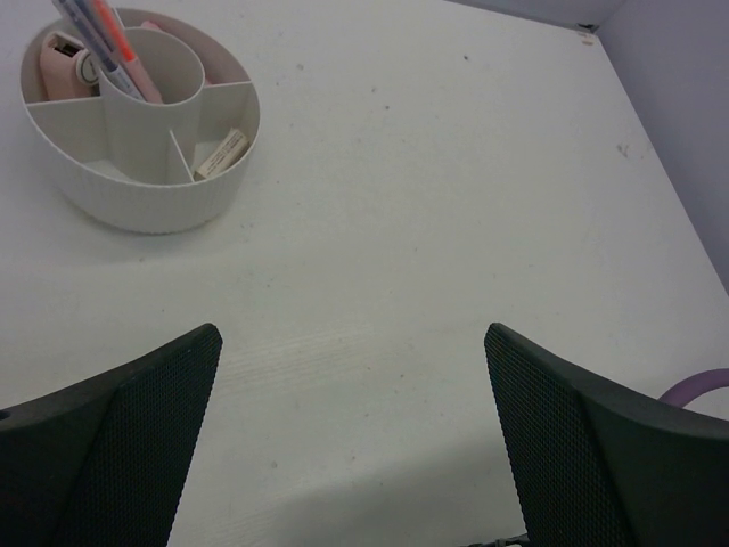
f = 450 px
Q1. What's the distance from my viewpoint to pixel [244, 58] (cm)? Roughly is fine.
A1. Maybe 46 cm.

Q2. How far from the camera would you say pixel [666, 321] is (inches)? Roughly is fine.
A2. Roughly 24 in from the viewpoint.

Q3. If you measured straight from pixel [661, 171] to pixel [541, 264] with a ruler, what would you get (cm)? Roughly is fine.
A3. Roughly 39 cm in a straight line.

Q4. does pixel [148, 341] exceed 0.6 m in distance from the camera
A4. no

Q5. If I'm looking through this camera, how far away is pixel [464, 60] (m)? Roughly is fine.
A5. The camera is 0.62 m from pixel [464, 60].

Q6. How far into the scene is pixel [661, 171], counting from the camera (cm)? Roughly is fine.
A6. Depth: 75 cm.

